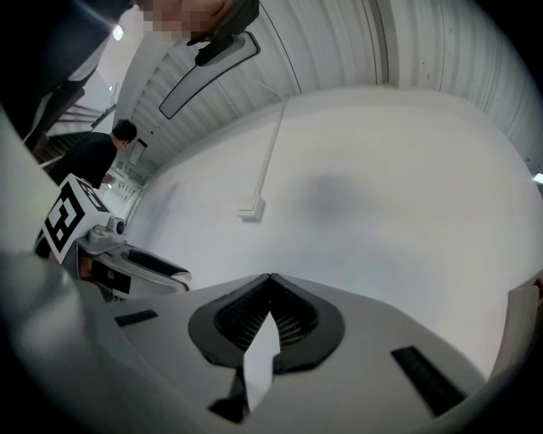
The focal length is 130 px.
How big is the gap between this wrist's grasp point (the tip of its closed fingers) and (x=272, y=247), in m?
0.295

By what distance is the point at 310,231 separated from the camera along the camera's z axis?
369 millimetres

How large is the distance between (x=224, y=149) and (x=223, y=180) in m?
0.389

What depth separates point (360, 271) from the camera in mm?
269

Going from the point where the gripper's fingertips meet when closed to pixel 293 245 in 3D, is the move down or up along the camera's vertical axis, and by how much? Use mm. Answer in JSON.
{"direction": "down", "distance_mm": 41}

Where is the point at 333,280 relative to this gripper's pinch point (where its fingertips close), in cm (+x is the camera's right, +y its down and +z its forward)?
(16.1, 11.8, 18.2)

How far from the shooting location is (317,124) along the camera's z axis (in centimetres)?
58.1

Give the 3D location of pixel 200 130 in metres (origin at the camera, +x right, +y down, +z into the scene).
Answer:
(-0.988, -1.149, 1.408)

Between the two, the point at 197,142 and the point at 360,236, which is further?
the point at 197,142

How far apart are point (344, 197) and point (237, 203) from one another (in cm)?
42.8

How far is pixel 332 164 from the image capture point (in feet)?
1.440

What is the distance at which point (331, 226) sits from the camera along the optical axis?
35.0 centimetres

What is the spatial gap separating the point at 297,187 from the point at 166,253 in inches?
34.14

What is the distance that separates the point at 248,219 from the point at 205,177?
572 mm

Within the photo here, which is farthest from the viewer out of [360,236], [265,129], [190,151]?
[190,151]

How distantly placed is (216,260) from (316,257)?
0.375 metres

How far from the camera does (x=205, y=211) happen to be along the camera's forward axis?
24.96 inches

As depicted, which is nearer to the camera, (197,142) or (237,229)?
(237,229)

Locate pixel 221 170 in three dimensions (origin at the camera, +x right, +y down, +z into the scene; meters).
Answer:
(-0.333, -0.278, 0.755)

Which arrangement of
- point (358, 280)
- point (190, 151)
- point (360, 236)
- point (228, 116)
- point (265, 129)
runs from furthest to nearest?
point (190, 151)
point (228, 116)
point (265, 129)
point (360, 236)
point (358, 280)

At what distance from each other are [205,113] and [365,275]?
1942 mm

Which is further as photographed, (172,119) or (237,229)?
(172,119)

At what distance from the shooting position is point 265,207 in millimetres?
477

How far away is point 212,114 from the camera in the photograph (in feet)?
3.925

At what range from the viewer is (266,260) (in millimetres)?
386

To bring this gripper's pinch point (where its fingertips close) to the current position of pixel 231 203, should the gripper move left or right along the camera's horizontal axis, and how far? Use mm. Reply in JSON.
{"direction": "left", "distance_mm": 188}

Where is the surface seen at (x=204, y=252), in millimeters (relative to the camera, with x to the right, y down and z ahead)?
(-303, 169, 512)
